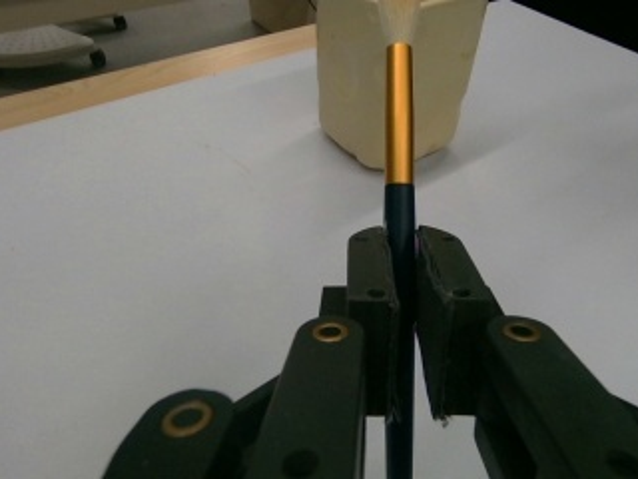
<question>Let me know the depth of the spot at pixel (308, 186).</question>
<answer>28.4 cm</answer>
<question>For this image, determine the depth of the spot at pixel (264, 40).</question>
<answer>48.2 cm</answer>
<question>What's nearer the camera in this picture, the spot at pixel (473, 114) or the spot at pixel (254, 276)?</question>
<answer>the spot at pixel (254, 276)</answer>
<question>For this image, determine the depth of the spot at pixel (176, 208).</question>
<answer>27.2 cm</answer>
